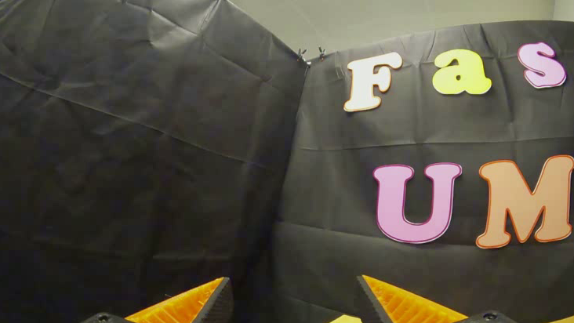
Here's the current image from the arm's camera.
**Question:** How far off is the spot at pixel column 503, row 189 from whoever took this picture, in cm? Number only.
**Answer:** 52.6

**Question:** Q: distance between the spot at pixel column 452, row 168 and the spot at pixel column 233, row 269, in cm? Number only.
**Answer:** 82.3

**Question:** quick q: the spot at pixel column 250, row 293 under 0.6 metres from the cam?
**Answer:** No

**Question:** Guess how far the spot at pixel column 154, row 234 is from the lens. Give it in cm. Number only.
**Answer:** 56.5

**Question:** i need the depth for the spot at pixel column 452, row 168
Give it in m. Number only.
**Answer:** 0.673

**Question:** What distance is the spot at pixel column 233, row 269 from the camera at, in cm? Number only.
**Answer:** 76.3

